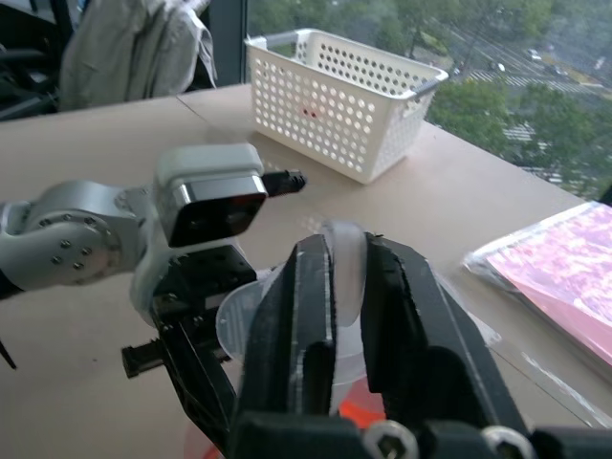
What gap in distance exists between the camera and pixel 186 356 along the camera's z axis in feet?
0.553

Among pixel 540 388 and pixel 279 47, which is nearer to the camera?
pixel 540 388

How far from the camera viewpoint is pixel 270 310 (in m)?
0.068

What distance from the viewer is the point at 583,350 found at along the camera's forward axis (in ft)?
1.140

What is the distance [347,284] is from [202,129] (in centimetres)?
54.1

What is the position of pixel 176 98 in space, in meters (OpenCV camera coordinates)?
(-0.226, -0.235, 0.661)

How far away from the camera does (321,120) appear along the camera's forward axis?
1.620ft

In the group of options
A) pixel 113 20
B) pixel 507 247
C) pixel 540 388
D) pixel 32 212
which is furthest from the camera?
pixel 113 20

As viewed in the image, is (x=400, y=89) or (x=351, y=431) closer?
(x=351, y=431)

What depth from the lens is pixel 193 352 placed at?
169 mm

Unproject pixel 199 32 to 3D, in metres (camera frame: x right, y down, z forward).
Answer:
(-0.274, -0.519, 0.970)

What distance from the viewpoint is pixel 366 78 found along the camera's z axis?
58.1 centimetres

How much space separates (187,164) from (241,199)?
0.091 feet

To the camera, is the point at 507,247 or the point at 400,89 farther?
the point at 400,89

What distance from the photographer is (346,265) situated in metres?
0.095

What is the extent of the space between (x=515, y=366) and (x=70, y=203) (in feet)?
1.209

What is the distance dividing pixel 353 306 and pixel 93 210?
0.580 feet

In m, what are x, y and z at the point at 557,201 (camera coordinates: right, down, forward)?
(0.377, -0.043, 0.551)

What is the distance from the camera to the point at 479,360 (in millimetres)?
64

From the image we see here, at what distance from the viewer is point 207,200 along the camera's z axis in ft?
0.530

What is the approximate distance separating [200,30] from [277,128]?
2.004ft

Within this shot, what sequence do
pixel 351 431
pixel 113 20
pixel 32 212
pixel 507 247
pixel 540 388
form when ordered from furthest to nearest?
pixel 113 20 > pixel 507 247 > pixel 540 388 > pixel 32 212 > pixel 351 431

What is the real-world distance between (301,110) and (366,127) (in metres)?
0.099
